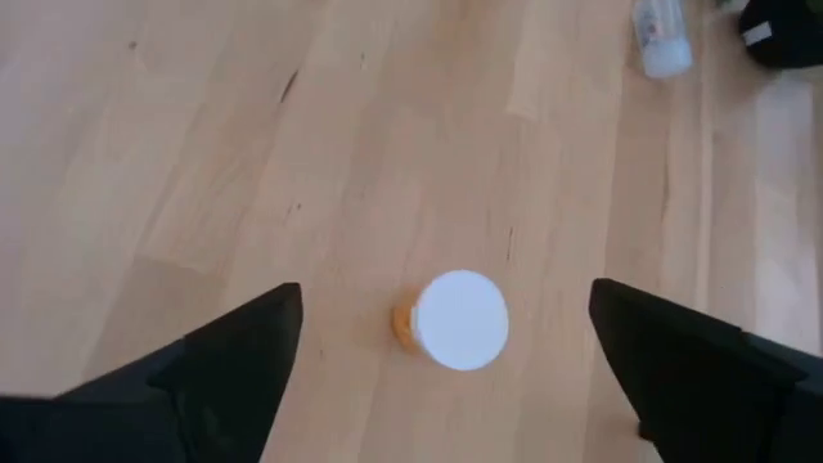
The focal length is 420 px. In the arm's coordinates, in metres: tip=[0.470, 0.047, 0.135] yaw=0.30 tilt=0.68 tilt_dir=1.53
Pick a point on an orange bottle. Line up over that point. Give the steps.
Orange bottle: at (449, 320)
Spot straight below the gripper: (365, 324)
Error right in the image ≈ 0.028 m
Error up in the image ≈ 0.000 m
Image right, in the arm's axes = (cos(yaw), sin(yaw)) = (cos(0.30), sin(0.30)) = (0.955, 0.296)
Image up, in the arm's axes = (-sin(yaw), cos(yaw)) = (-0.296, 0.955)
Move = error right × image right + error up × image up = 0.028 × (0.955, 0.296) + 0.000 × (-0.296, 0.955) = (0.027, 0.008) m
New position = tip + move = (0.470, 0.047) + (0.027, 0.008) = (0.497, 0.055) m
Length of the move = √(0.027² + 0.008²) = 0.028 m
Lined up already (within 0.02 m)? 0.028 ≥ 0.02, so no
